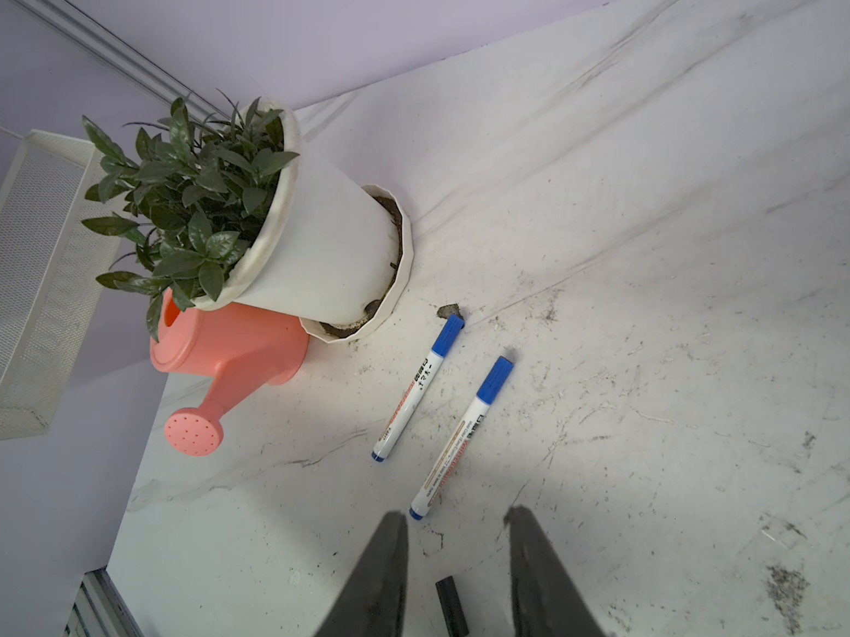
Query: Is the capped pens at (417,393) still farther away than 29 centimeters along the line the tool tip is pointing?
Result: Nope.
Query: For the fingers to point straight at the black cap at (452,606), how much horizontal and vertical travel is needed?
Result: Left by 0.1 centimeters, then down by 19.3 centimeters.
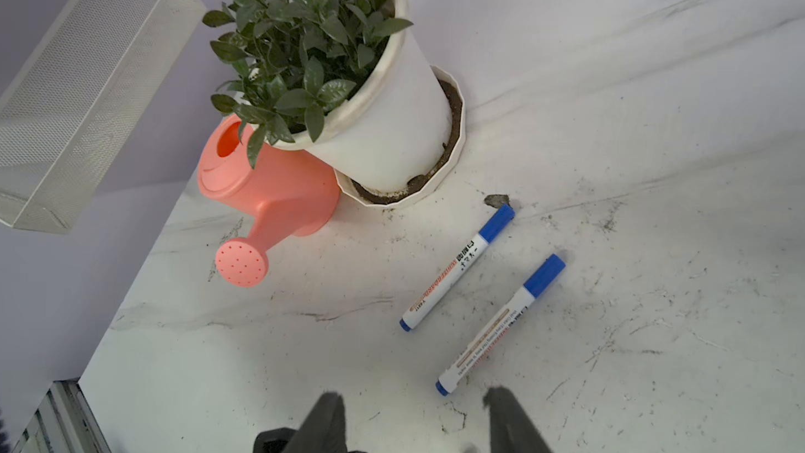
Query: Is the blue-capped pen at (452,270) still farther away than 10 centimeters along the line the tool tip is pointing?
Result: Yep.
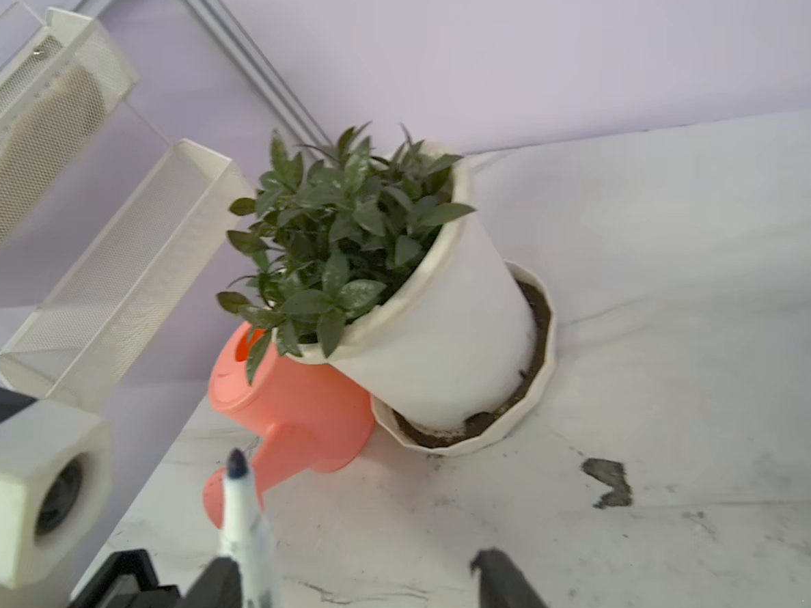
Query: Is the watering can at (294,406) still farther away than 50 centimeters along the line the tool tip is pointing?
Result: Nope.
